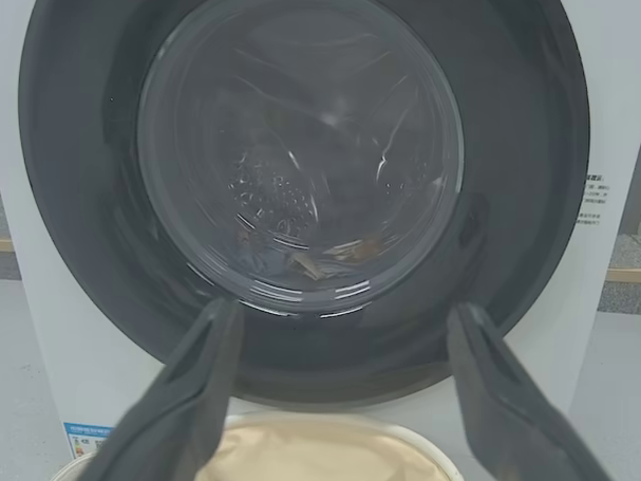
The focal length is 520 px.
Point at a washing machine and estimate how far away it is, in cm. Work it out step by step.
Position in the image: (324, 87)
Edges: (1, 191), (626, 191)
Size in the image = 626 - 1 = 625 px
Real size ~ 59.6 cm
Distance from the camera = focal length * real size / size in the image = 520 * 59.6 / 625 = 49.6 cm
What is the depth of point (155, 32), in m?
0.436
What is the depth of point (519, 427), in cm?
7.3
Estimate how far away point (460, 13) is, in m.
0.391
